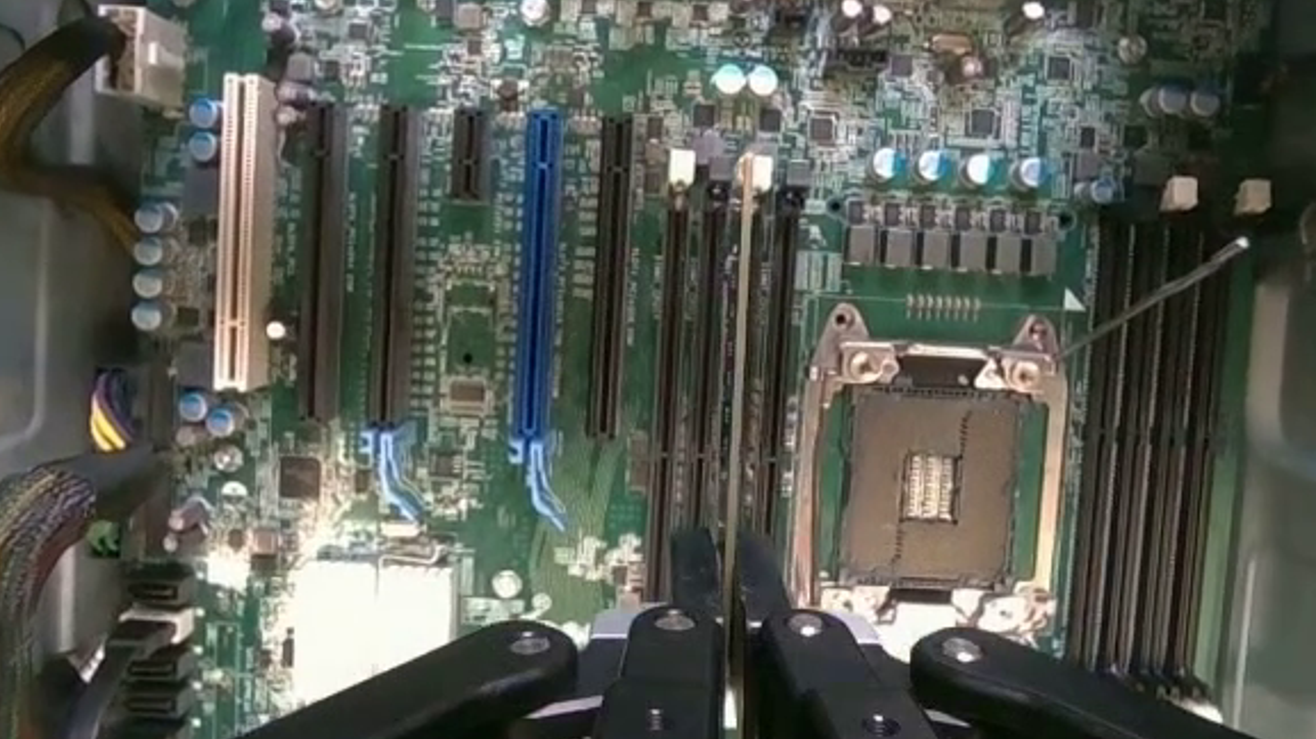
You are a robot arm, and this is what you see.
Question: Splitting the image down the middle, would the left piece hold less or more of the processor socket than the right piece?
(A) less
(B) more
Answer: A

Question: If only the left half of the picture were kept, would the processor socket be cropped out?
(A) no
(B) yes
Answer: B

